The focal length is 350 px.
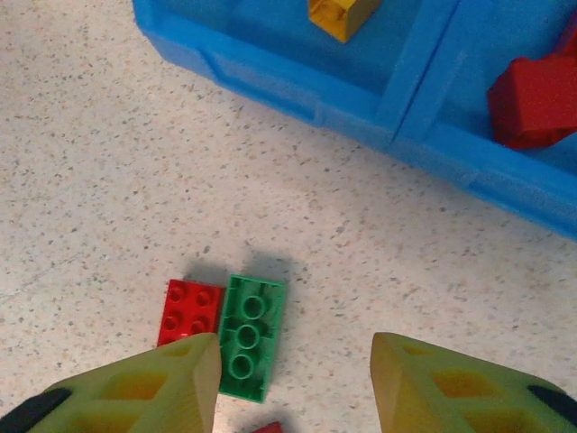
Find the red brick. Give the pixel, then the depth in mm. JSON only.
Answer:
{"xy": [189, 311], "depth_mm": 202}

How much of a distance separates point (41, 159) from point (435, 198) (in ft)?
0.886

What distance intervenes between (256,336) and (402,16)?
222mm

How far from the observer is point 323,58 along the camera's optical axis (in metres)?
0.234

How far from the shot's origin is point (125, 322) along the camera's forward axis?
0.735ft

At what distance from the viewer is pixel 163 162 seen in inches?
9.38

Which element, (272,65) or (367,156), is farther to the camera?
(367,156)

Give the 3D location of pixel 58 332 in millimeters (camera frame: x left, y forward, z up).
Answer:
(151, 228, -73)

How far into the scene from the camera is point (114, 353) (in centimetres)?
22.2

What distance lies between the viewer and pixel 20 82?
26.2cm

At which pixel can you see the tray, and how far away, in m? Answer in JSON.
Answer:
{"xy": [271, 78], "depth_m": 0.183}

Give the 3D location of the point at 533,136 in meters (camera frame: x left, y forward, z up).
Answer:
(-0.133, 0.191, 0.046)

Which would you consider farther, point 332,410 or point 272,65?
point 332,410

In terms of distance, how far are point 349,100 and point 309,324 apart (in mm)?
128

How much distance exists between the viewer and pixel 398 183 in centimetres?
21.8

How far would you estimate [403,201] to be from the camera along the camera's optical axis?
21.6cm

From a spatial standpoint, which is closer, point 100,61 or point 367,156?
point 367,156

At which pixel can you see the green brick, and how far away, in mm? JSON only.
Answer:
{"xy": [251, 335], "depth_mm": 199}

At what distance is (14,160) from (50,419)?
26.5cm

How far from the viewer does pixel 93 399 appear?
60 millimetres
